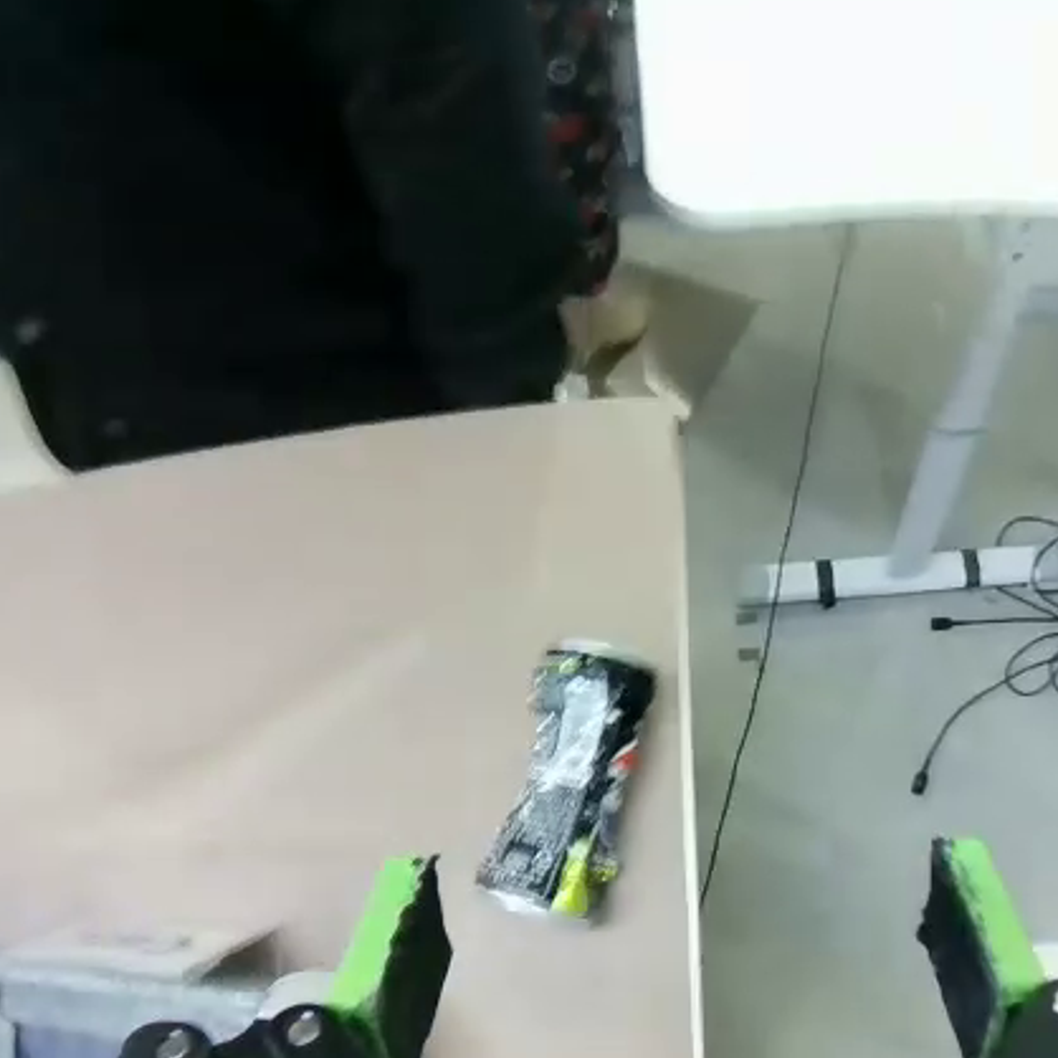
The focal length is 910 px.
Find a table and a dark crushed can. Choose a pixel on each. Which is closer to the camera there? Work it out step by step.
Table: at (241, 641), depth: about 44.3 cm
Dark crushed can: at (570, 785), depth: about 35.4 cm
Compare the depths: 35.4 < 44.3
Closer: dark crushed can
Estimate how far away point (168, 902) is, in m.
0.392
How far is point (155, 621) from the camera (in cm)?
45.4
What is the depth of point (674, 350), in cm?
157.1
